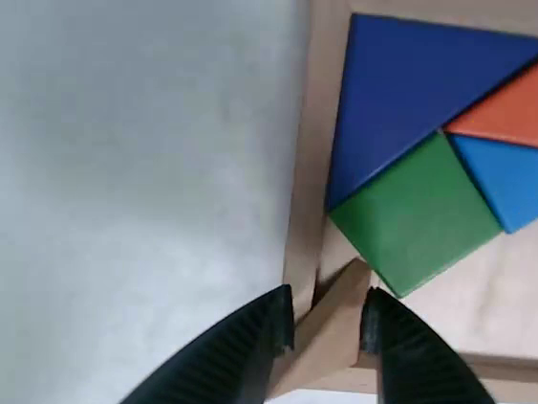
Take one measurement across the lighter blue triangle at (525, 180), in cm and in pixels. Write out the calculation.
True size ≈ 2.1 cm
Endpoints: (517, 229), (531, 147)
Size in the image = √((531 − 517)² + (229 − 147)²) = 83 px
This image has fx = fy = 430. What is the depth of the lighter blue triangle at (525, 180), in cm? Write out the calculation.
Depth = focal length × true size ÷ size in the image = 430 × 2.1 ÷ 83 = 10.9 cm
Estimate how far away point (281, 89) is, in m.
0.117
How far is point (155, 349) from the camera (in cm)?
14.5
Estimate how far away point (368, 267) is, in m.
0.128
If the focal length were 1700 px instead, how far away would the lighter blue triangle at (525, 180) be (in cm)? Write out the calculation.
Depth = focal length × true size ÷ size in the image = 1700 × 2.1 ÷ 83 = 43.0 cm
